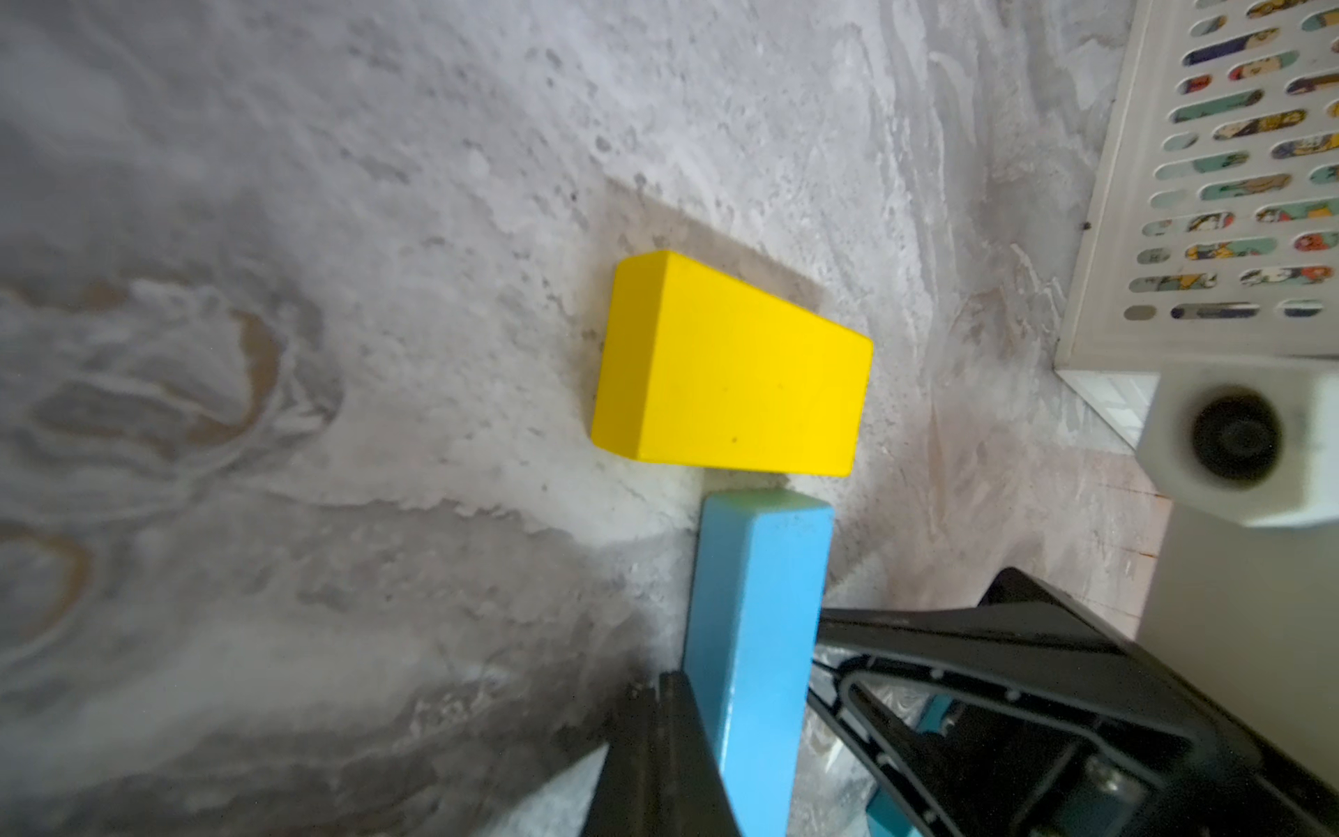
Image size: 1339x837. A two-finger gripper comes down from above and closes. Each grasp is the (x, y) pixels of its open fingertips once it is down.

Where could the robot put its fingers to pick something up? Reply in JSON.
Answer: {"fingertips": [[605, 505], [639, 198]]}

